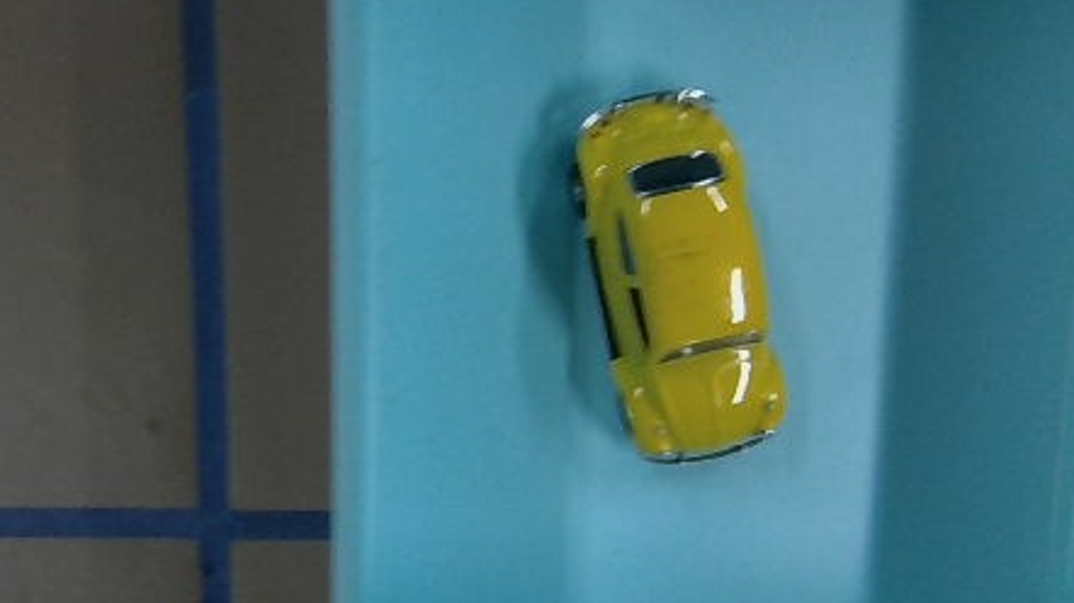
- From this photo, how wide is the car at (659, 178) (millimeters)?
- About 44 millimeters
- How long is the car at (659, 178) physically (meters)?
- About 0.106 meters
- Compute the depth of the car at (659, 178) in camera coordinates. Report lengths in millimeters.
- About 311 millimeters
